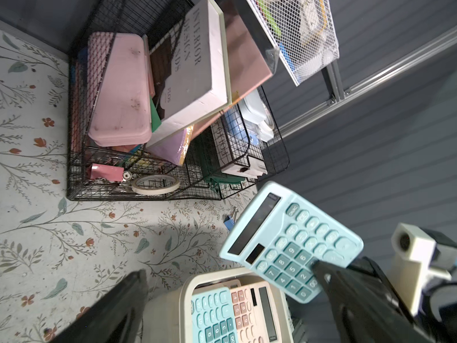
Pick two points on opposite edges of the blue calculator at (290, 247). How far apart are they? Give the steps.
Physical span ≈ 11.2 cm
Edges: (269, 281), (317, 207)
Span in pixels = sqrt((317 - 269)^2 + (281 - 207)^2) = 88 px
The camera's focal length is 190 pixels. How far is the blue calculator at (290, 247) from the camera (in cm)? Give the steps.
Distance from the camera = focal length * physical span / span in pixels = 190 * 11.2 / 88 = 24.2 cm
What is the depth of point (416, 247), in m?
0.198
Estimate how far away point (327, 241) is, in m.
0.220
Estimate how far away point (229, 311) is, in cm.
36.4
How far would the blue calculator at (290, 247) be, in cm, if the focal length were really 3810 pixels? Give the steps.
Distance from the camera = focal length * physical span / span in pixels = 3810 * 11.2 / 88 = 484.9 cm
